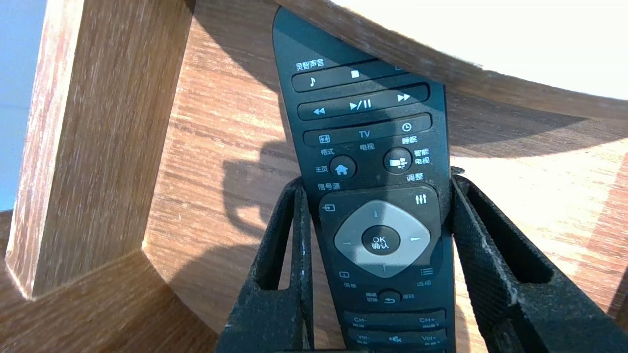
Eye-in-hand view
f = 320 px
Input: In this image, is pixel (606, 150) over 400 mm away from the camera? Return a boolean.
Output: false
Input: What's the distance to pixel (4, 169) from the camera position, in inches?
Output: 7.5 in
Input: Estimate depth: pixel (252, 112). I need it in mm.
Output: 171 mm
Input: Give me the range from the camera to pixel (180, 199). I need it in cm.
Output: 18.1 cm
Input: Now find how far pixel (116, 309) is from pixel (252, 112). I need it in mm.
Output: 117 mm
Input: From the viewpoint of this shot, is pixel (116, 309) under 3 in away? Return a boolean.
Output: false
